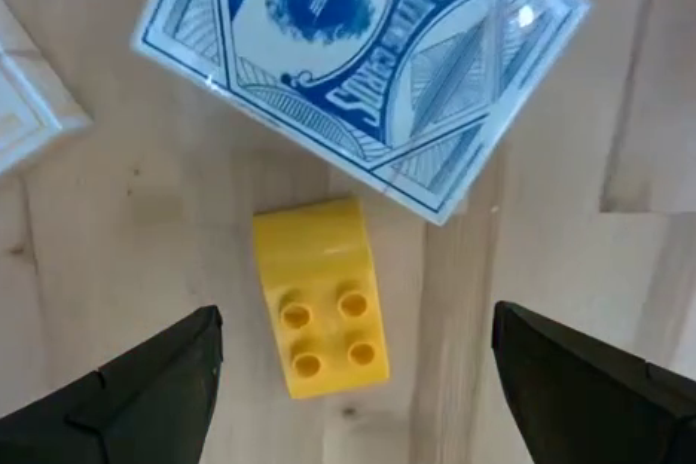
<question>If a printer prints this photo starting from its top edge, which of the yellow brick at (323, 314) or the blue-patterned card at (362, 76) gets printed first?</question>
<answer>the blue-patterned card</answer>
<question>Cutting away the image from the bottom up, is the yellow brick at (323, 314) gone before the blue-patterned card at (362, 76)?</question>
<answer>yes</answer>
